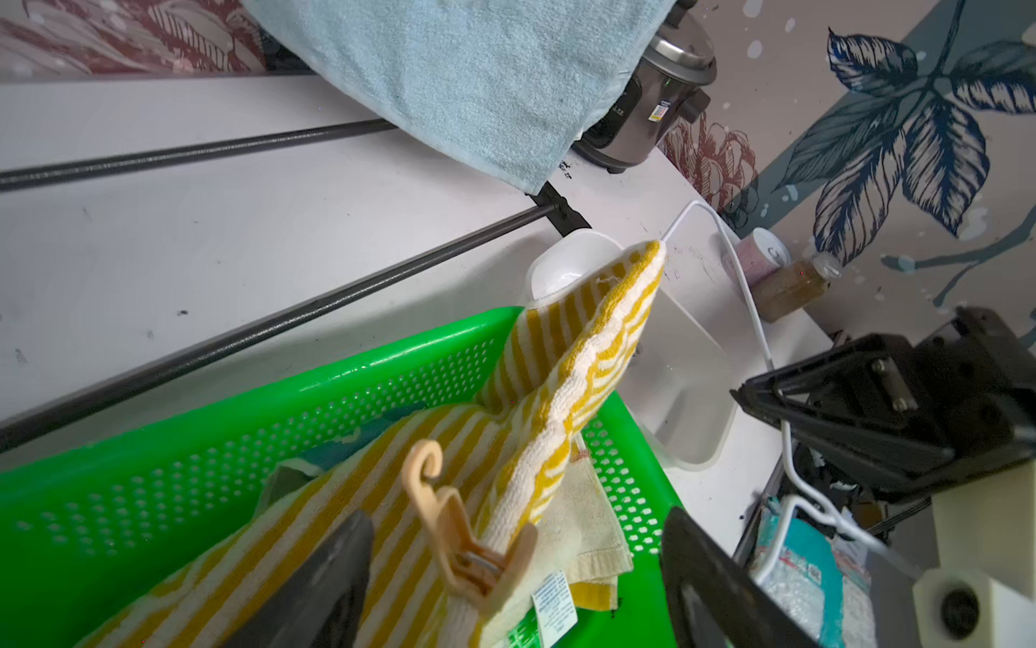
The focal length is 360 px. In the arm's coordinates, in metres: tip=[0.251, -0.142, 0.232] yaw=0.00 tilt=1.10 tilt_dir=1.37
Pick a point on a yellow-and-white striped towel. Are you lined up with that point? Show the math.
Yellow-and-white striped towel: pixel (565, 393)
Going straight down, the gripper lands at: (404, 558)
Error right in the picture ≈ 0.045 m
Error up in the picture ≈ 0.058 m
Picture right, in the arm's axes = (cos(yaw), sin(yaw)) = (cos(0.00), sin(0.00)) = (1.000, 0.000)
Picture up, in the arm's axes = (-sin(yaw), cos(yaw)) = (0.000, 1.000)
Move = error right × picture right + error up × picture up = 0.045 × (1.000, 0.000) + 0.058 × (0.000, 1.000) = (0.045, 0.058) m
Target = tip + move = (0.251, -0.142) + (0.045, 0.058) = (0.296, -0.084) m
Length of the move = √(0.045² + 0.058²) = 0.073 m
Lined up (within 0.02 m)? 0.073 ≥ 0.02, so no
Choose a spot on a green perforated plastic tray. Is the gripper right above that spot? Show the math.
Green perforated plastic tray: pixel (168, 449)
Going straight down, the gripper lands at: (404, 558)
Error right in the picture ≈ -0.128 m
Error up in the picture ≈ 0.036 m
Picture right, in the arm's axes = (cos(yaw), sin(yaw)) = (cos(0.00), sin(0.00)) = (1.000, 0.000)
Picture up, in the arm's axes = (-sin(yaw), cos(yaw)) = (0.000, 1.000)
Move = error right × picture right + error up × picture up = -0.128 × (1.000, 0.000) + 0.036 × (0.000, 1.000) = (-0.128, 0.036) m
Target = tip + move = (0.251, -0.142) + (-0.128, 0.036) = (0.123, -0.106) m
Length of the move = √((-0.128)² + 0.036²) = 0.133 m
Lined up (within 0.02 m)? 0.133 ≥ 0.02, so no
